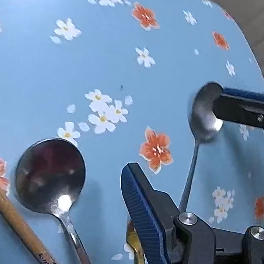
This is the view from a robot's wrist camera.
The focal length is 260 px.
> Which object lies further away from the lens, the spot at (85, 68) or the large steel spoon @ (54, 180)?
the spot at (85, 68)
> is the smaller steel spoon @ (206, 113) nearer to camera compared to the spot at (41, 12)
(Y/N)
N
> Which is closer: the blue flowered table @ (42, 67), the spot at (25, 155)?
the spot at (25, 155)
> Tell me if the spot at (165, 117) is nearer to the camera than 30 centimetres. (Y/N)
Y
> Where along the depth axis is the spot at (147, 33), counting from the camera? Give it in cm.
~22.0 centimetres
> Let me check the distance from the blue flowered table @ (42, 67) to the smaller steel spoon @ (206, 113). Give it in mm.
~137 millimetres
